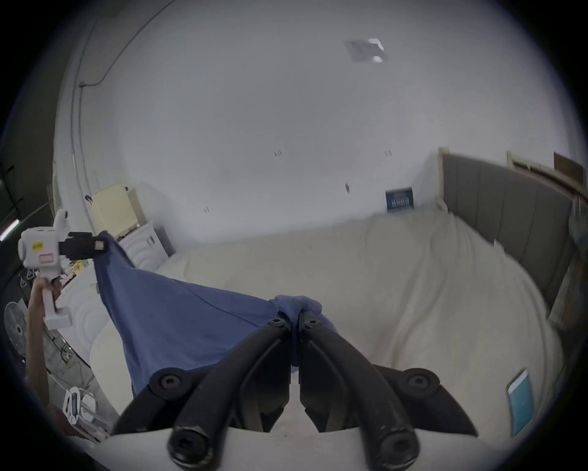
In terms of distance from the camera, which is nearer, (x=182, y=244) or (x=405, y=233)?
(x=405, y=233)

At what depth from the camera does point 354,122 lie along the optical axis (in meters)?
0.77

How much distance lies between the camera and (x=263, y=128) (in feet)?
2.85

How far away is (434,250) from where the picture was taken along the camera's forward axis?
49.4 centimetres

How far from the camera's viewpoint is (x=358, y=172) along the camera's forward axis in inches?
35.15

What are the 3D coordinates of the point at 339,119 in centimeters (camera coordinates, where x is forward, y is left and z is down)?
(78.1, -24.3, -62.2)

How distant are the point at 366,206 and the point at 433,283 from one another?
2.152 feet

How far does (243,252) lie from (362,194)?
30.00 inches

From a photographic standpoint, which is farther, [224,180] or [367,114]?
[224,180]

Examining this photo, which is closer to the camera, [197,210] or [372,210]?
[372,210]

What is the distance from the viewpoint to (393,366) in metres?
0.26

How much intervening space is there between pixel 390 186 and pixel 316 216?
0.48 metres

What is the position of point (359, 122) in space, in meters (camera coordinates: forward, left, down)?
(0.766, -0.352, -0.607)

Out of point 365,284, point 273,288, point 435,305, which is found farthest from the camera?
point 273,288

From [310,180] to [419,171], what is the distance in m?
0.66

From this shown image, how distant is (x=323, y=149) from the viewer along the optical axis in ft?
2.87

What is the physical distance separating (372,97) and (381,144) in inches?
10.80

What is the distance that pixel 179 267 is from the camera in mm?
985

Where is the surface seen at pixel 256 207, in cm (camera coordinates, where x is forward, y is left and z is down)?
(110.1, 23.9, -18.1)

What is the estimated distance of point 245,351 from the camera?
0.06m

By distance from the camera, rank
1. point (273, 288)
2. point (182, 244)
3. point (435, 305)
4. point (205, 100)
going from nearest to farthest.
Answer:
point (435, 305), point (273, 288), point (205, 100), point (182, 244)

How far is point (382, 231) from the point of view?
2.440ft

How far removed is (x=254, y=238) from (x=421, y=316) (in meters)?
0.98
